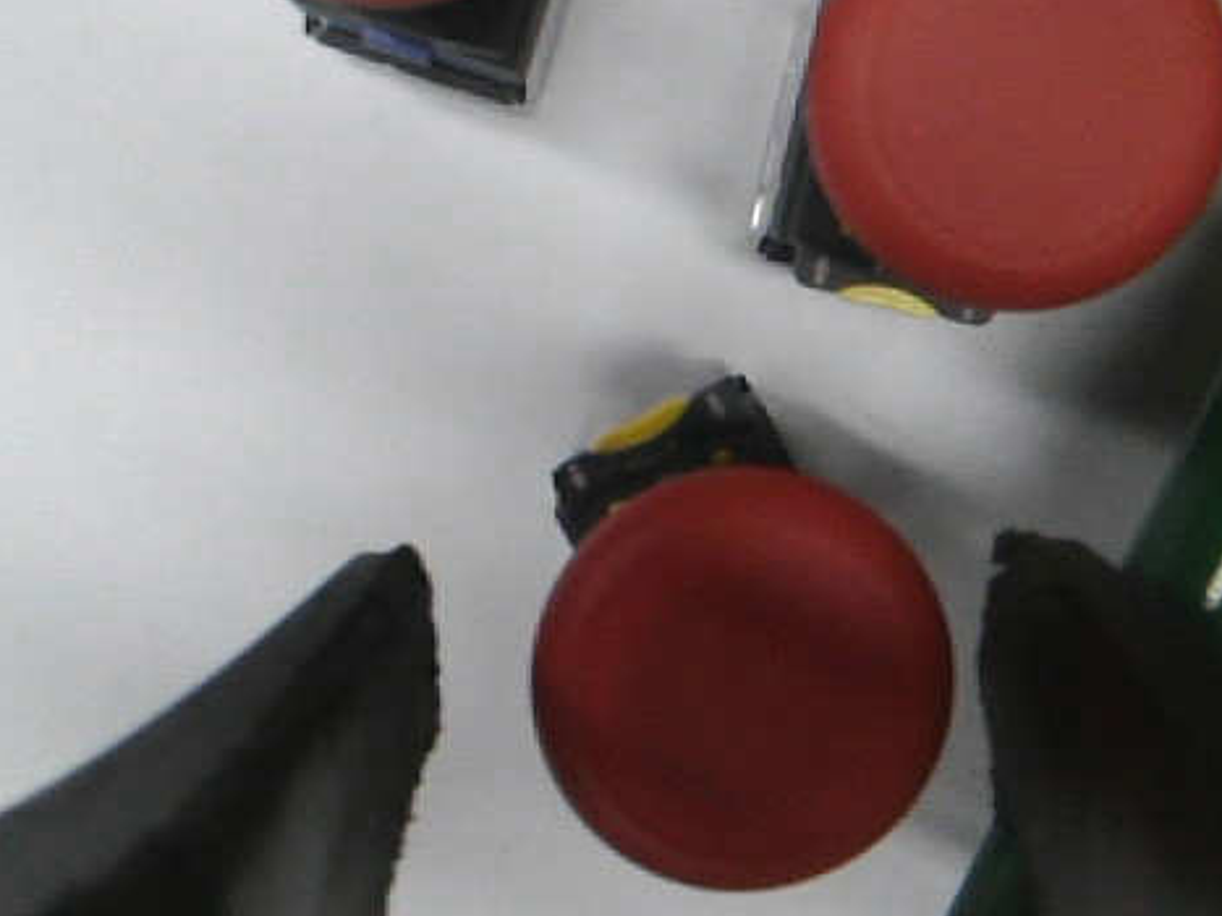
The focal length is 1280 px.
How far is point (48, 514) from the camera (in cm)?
18.4
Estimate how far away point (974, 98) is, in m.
0.113
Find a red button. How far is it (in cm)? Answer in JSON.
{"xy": [747, 666], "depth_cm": 11.4}
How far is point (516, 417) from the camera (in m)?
0.187
